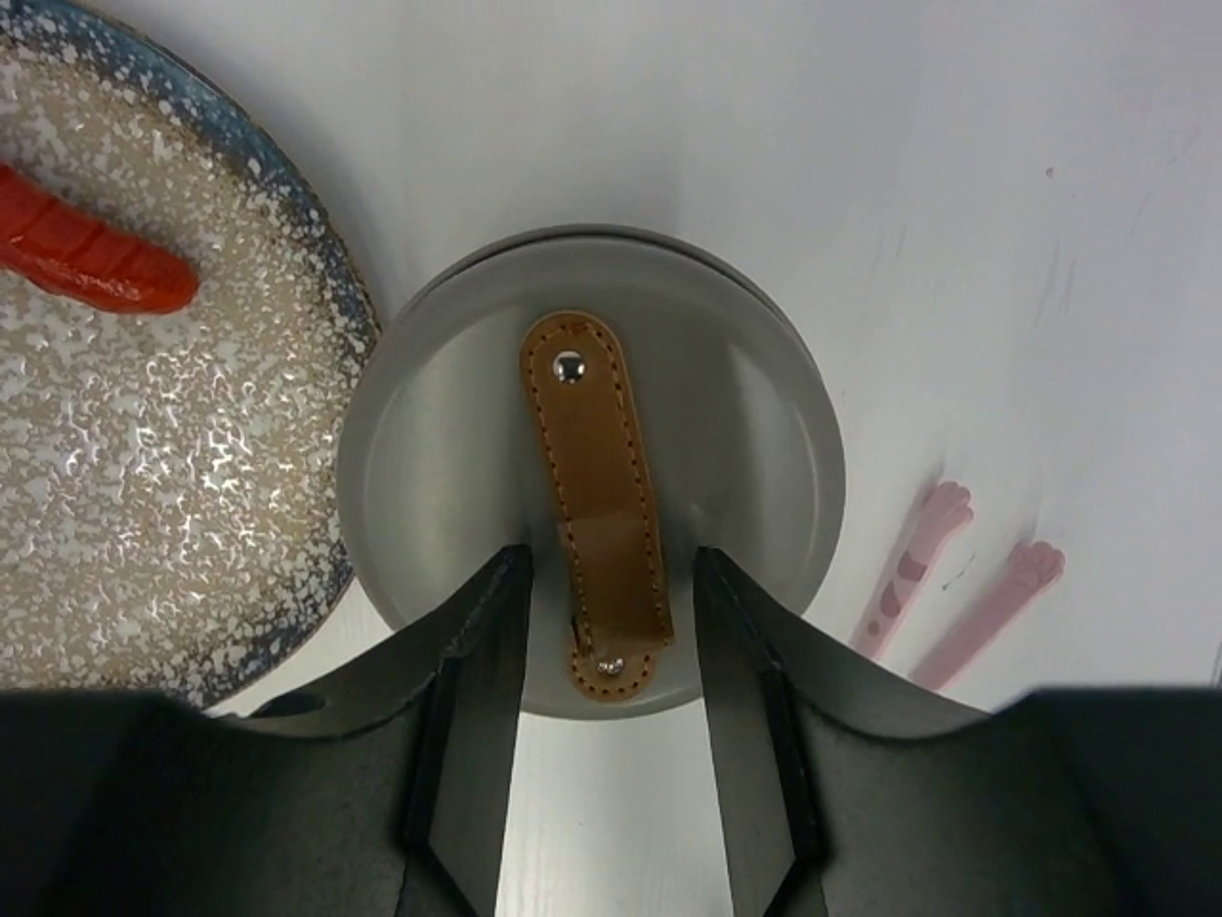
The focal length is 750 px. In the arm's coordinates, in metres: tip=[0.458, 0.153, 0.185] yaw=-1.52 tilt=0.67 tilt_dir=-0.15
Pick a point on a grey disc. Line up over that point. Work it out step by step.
Grey disc: at (443, 482)
Going straight down, the gripper lands at: (606, 557)
Offset right in the image ≈ -0.032 m
Offset up in the image ≈ 0.017 m
Image right, in the arm's axes = (cos(yaw), sin(yaw)) = (cos(-1.52), sin(-1.52)) = (0.051, -0.999)
Image up, in the arm's axes = (-sin(yaw), cos(yaw)) = (0.999, 0.051)
Move = offset right × image right + offset up × image up = -0.032 × (0.051, -0.999) + 0.017 × (0.999, 0.051) = (0.015, 0.033) m
New position = tip + move = (0.458, 0.153) + (0.015, 0.033) = (0.473, 0.186) m
Distance to move = √(0.015² + 0.033²) = 0.036 m
Lined up to begin with (within 0.02 m)? 0.036 ≥ 0.02, so no
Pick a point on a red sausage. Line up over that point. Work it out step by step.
Red sausage: at (58, 247)
Going straight down, the gripper lands at: (606, 557)
Offset right in the image ≈ -0.161 m
Offset up in the image ≈ 0.070 m
Image right, in the arm's axes = (cos(yaw), sin(yaw)) = (cos(-1.52), sin(-1.52)) = (0.051, -0.999)
Image up, in the arm's axes = (-sin(yaw), cos(yaw)) = (0.999, 0.051)
Move = offset right × image right + offset up × image up = -0.161 × (0.051, -0.999) + 0.070 × (0.999, 0.051) = (0.062, 0.164) m
New position = tip + move = (0.458, 0.153) + (0.062, 0.164) = (0.520, 0.317) m
Distance to move = √(0.062² + 0.164²) = 0.175 m
Lined up to begin with (within 0.02 m)? 0.175 ≥ 0.02, so no
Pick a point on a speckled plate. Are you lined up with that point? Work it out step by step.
Speckled plate: at (172, 553)
Going straight down, the gripper lands at: (606, 557)
Offset right in the image ≈ -0.152 m
Offset up in the image ≈ -0.044 m
Image right, in the arm's axes = (cos(yaw), sin(yaw)) = (cos(-1.52), sin(-1.52)) = (0.051, -0.999)
Image up, in the arm's axes = (-sin(yaw), cos(yaw)) = (0.999, 0.051)
Move = offset right × image right + offset up × image up = -0.152 × (0.051, -0.999) + (-0.044) × (0.999, 0.051) = (-0.052, 0.150) m
New position = tip + move = (0.458, 0.153) + (-0.052, 0.150) = (0.406, 0.303) m
Distance to move = √((-0.052)² + 0.150²) = 0.159 m
Lined up (within 0.02 m)? 0.159 ≥ 0.02, so no
